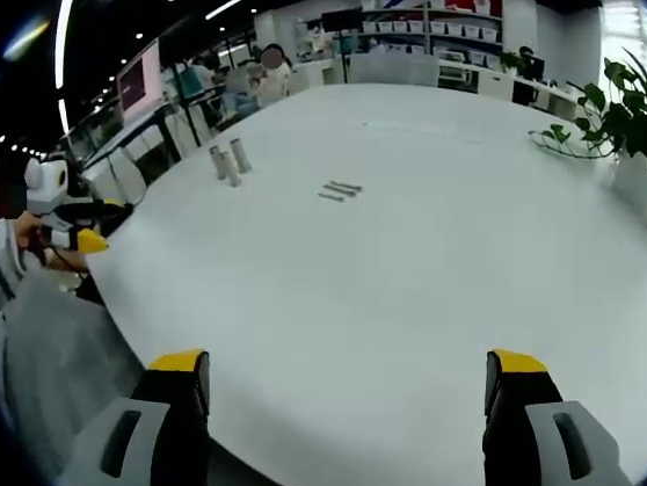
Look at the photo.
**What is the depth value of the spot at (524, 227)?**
Around 223 mm.

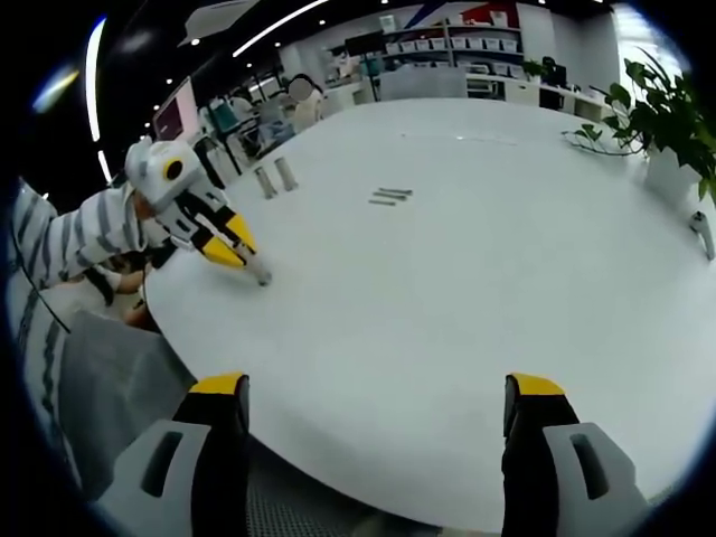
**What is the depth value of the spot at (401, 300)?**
Around 201 mm.

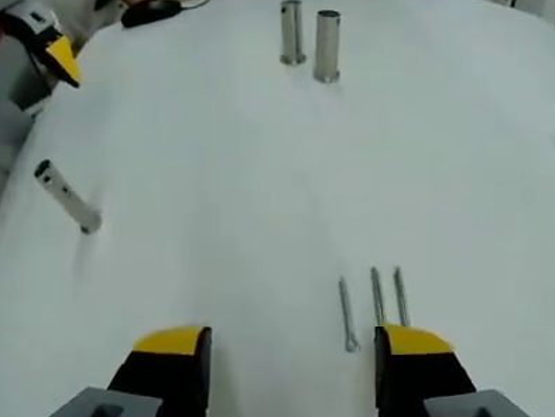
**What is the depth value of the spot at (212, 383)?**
Around 130 mm.

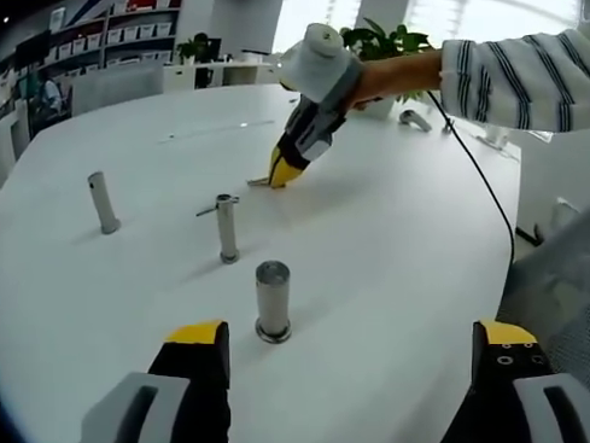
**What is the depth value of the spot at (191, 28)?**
Around 3463 mm.

